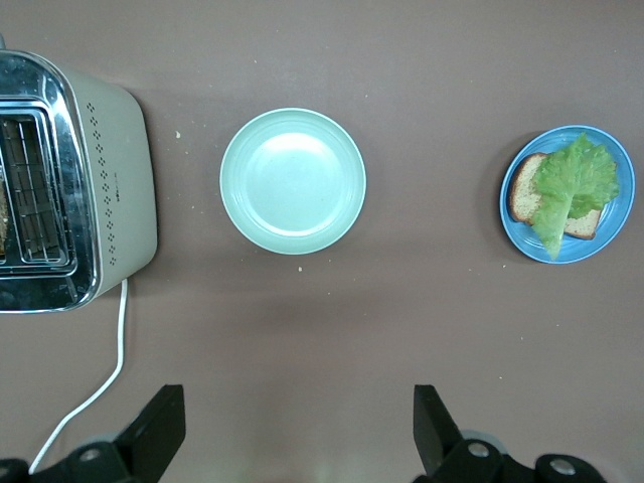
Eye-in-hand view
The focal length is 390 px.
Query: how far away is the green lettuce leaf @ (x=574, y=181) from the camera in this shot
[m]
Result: 0.527 metres
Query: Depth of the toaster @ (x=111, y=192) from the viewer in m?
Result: 0.410 metres
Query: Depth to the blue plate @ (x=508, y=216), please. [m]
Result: 0.571 metres
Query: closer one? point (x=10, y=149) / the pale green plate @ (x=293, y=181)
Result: point (x=10, y=149)
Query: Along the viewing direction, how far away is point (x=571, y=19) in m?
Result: 0.525 metres
